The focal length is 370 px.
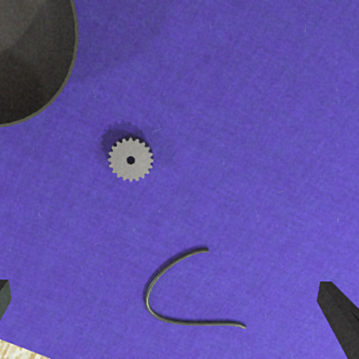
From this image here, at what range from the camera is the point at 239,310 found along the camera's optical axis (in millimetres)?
504

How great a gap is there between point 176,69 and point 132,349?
1.240 feet

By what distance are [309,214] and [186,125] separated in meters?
0.187

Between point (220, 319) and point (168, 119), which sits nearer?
point (168, 119)

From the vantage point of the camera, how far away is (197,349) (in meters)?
0.524

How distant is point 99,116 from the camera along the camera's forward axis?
1.336 feet

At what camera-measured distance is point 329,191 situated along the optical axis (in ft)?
1.479

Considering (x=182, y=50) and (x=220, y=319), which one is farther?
(x=220, y=319)

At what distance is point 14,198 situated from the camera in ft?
1.427

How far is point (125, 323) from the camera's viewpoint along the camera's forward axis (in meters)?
0.503

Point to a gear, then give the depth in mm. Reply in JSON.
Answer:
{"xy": [125, 163], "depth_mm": 411}

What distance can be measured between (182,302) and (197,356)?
9.5cm

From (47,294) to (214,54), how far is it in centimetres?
36.2

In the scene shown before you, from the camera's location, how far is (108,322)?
1.646 ft

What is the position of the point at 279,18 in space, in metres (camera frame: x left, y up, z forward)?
(-0.101, 0.163, 0.383)

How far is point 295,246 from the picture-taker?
0.474 m

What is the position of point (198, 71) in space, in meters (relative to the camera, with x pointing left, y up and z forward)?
(-0.020, 0.114, 0.396)
